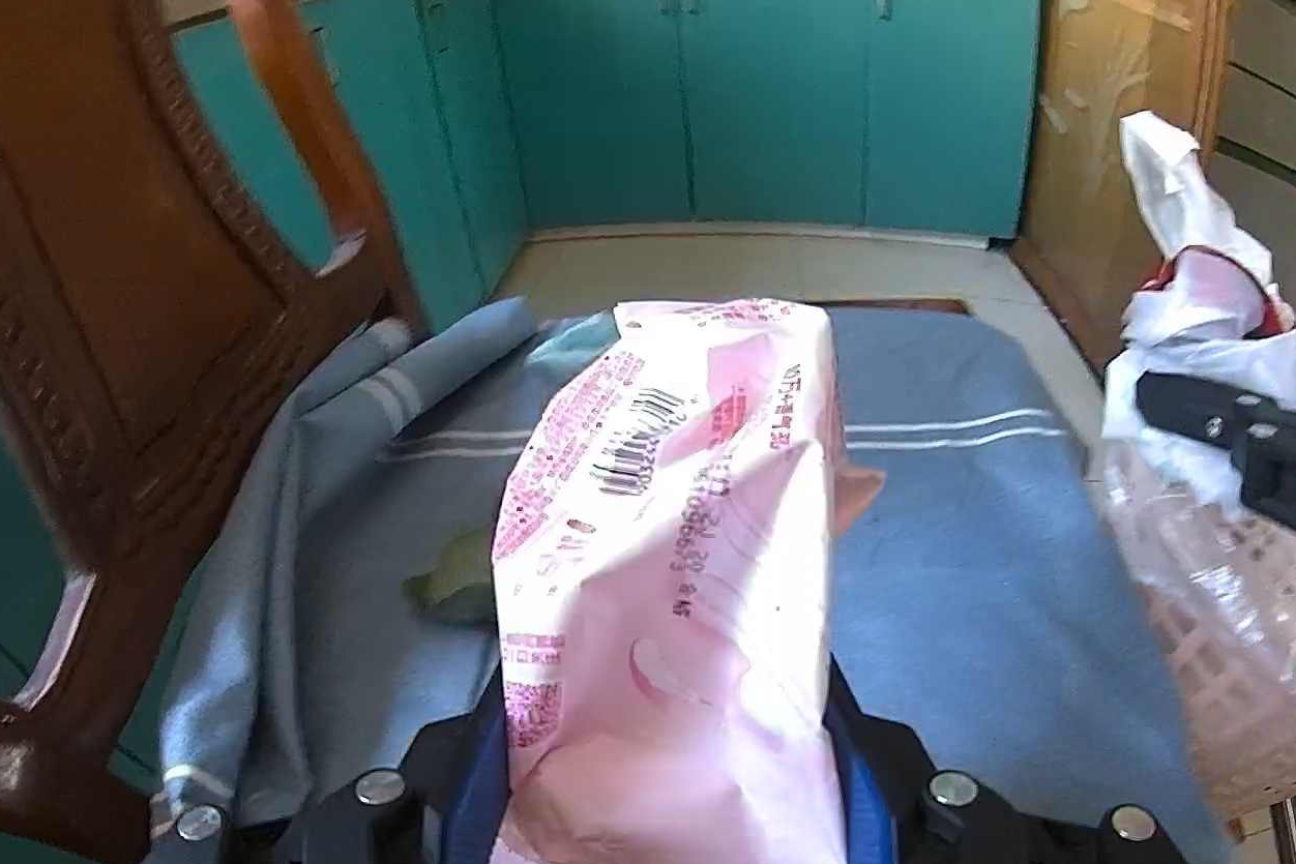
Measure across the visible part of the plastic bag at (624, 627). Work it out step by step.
Real span ≈ 5.1 cm
Opposite edges: (499, 628), (826, 626)
Span in pixels = sqrt((826 - 499)^2 + (628 - 626)^2) = 327 px
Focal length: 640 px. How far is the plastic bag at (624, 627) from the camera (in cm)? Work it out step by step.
Distance = focal length * real span / span in pixels = 640 * 5.1 / 327 = 10.0 cm
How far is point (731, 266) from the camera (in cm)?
138.2
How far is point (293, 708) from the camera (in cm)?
20.1
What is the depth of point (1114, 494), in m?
0.239
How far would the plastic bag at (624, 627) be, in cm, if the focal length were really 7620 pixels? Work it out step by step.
Distance = focal length * real span / span in pixels = 7620 * 5.1 / 327 = 118.8 cm
